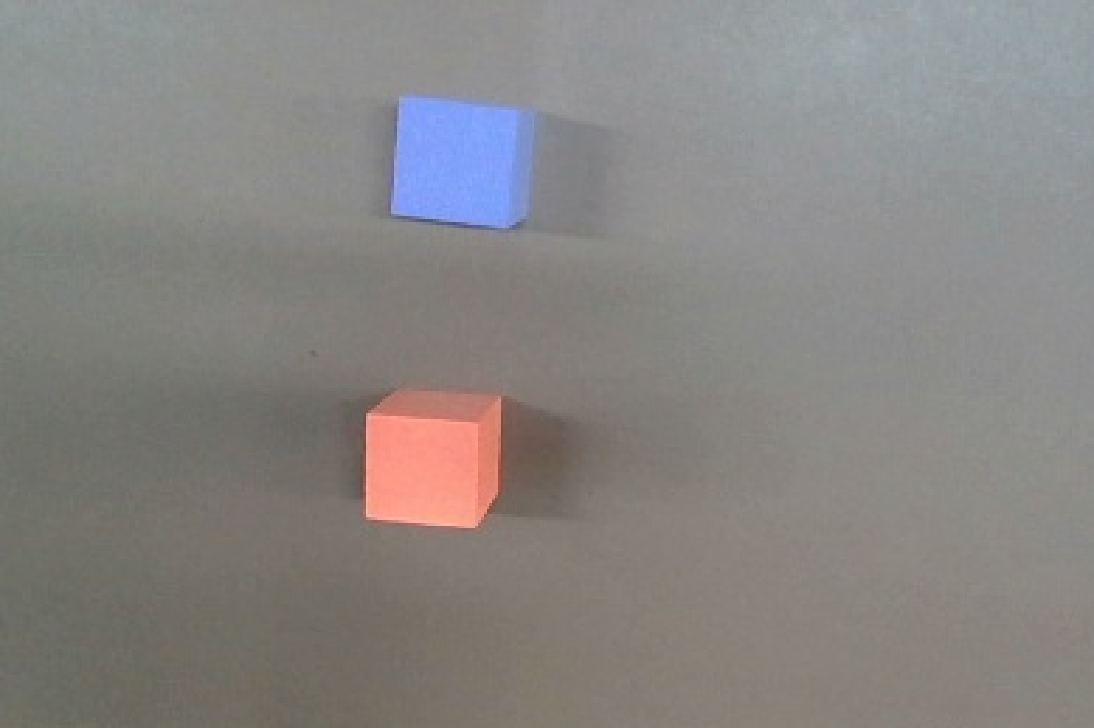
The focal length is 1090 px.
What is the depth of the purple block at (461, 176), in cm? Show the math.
Actual size: about 6.1 cm
Opposite edges: (456, 223), (469, 103)
Size in the image = sqrt((469 - 456)^2 + (223 - 103)^2) = 121 px
Depth = focal length * actual size / size in the image = 1090 * 6.1 / 121 = 55.0 cm
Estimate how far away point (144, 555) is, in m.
0.681
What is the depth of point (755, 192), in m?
0.602
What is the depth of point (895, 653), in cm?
65.7
